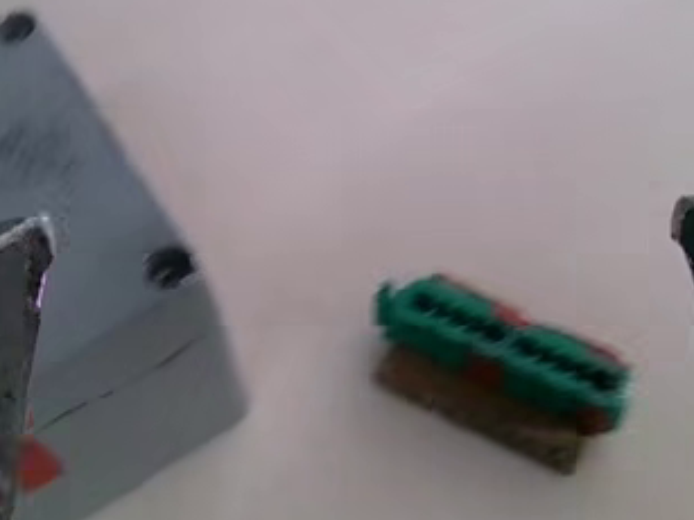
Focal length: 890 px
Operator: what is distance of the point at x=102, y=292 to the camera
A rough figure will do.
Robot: The point at x=102, y=292 sits about 130 mm away.
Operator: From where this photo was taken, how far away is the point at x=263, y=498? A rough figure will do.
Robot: It's roughly 170 mm from the lens.
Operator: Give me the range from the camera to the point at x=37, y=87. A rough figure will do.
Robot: The camera is 153 mm from the point at x=37, y=87.
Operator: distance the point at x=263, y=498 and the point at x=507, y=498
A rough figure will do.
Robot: Around 45 mm, point to point.
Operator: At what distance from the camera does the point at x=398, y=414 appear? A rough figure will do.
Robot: I'd estimate 175 mm.
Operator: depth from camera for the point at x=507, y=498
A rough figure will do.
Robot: The camera is 164 mm from the point at x=507, y=498.
